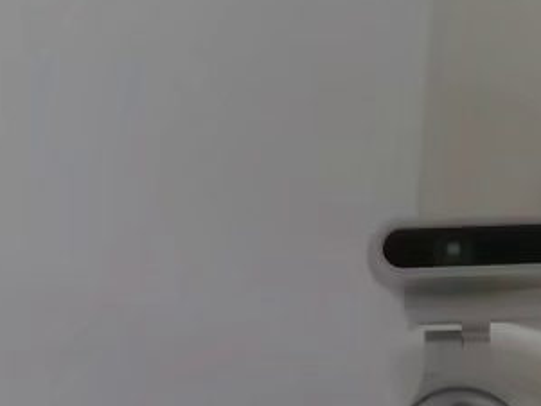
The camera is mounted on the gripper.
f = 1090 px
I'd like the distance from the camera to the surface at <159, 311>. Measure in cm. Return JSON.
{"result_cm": 91.9}
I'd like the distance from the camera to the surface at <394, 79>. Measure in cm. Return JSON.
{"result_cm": 91.3}
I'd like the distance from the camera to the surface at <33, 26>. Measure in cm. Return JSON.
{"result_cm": 94.1}
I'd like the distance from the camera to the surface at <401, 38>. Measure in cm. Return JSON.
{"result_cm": 91.5}
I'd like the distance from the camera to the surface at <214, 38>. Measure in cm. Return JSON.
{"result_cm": 92.9}
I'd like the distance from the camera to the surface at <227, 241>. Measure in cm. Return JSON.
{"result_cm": 91.7}
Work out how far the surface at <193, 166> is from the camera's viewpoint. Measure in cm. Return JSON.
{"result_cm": 92.4}
